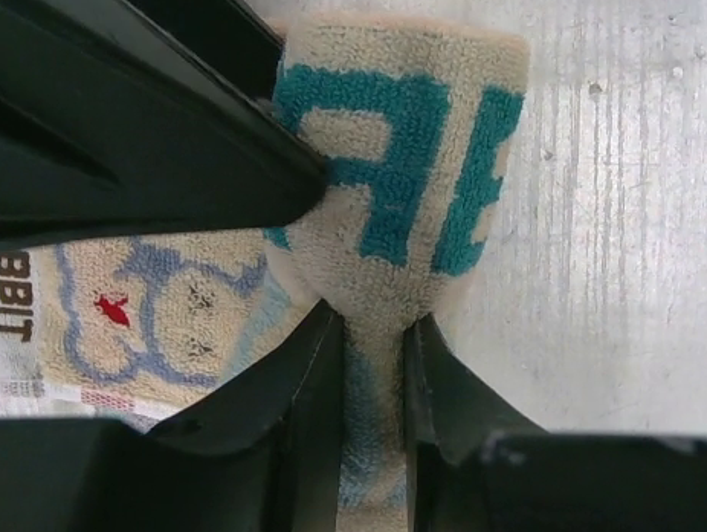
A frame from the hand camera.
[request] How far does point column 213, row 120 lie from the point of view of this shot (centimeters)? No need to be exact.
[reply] 10 cm
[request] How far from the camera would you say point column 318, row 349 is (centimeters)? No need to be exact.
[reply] 11 cm
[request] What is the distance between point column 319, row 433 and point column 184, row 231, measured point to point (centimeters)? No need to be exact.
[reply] 5 cm
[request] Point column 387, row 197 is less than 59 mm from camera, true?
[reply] no
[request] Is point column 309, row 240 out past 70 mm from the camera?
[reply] yes
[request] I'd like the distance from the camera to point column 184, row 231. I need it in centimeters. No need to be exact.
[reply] 12 cm
